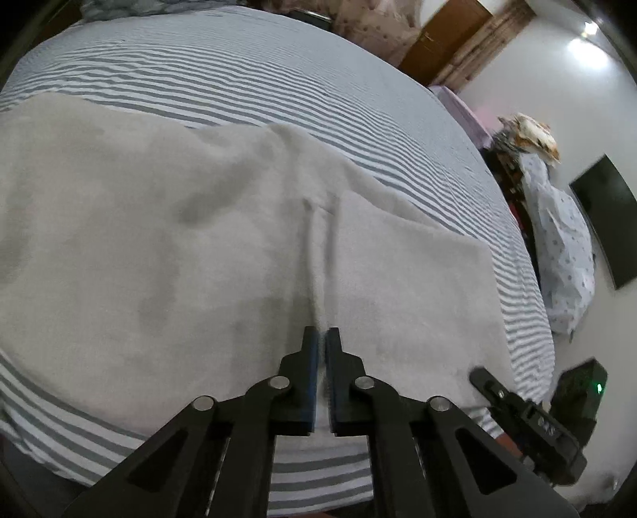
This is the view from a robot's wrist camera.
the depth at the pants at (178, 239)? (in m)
0.135 m.
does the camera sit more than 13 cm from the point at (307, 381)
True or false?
False.
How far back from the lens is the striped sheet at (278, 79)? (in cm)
32.0 cm.
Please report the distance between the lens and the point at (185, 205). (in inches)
5.5 in.
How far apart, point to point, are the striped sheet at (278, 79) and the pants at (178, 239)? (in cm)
35.5 cm.
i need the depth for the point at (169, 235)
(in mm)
132 mm.
